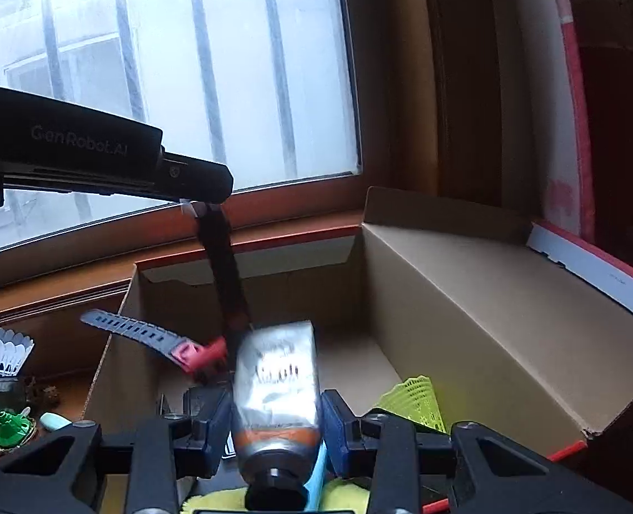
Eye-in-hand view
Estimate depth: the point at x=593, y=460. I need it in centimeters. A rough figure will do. ~15 centimeters
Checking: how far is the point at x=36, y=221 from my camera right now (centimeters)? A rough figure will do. ~56 centimeters
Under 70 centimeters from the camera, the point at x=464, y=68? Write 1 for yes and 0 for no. 1
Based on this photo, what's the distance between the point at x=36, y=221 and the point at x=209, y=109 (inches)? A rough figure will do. ~13 inches
